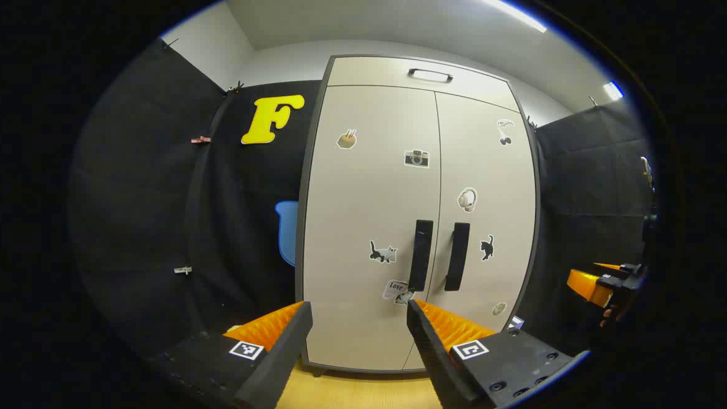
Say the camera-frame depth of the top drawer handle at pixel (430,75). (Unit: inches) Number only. 15.2
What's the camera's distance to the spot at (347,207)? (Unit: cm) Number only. 36.2
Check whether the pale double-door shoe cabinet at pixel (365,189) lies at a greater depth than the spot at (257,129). Nope.
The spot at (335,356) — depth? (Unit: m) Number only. 0.338
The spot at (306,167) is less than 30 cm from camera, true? Nope.
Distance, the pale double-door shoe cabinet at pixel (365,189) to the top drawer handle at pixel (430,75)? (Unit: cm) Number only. 39.1
